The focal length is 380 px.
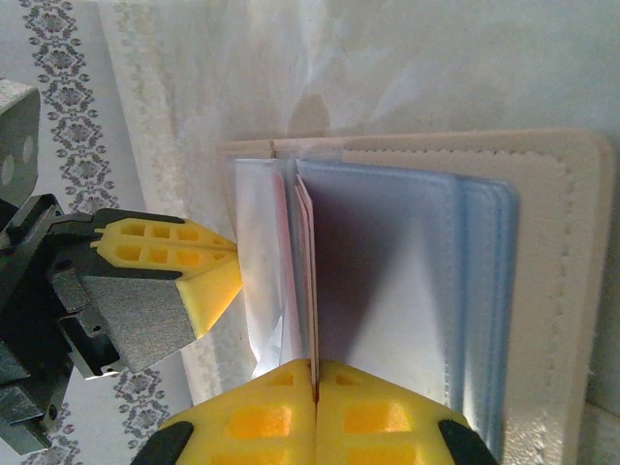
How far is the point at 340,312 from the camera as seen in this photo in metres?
0.11

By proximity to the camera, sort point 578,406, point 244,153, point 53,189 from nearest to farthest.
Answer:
point 578,406
point 244,153
point 53,189

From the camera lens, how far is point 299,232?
0.407 ft

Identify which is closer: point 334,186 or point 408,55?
point 408,55

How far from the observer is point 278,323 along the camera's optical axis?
151 mm

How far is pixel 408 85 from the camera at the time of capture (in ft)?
0.25

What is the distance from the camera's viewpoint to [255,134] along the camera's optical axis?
0.15 meters

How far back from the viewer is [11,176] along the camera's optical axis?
0.433 ft

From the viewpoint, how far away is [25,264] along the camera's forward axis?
0.14 meters

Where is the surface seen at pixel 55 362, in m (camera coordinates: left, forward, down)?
(0.100, 0.148, 0.050)

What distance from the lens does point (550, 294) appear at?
0.197 ft

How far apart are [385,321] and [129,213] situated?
139 millimetres

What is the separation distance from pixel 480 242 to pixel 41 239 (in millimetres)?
162

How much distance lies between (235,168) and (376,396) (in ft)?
0.40

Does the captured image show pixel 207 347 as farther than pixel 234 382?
Yes

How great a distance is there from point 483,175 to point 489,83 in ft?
0.05

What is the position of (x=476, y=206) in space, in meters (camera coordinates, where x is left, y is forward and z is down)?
(-0.029, 0.066, -0.005)
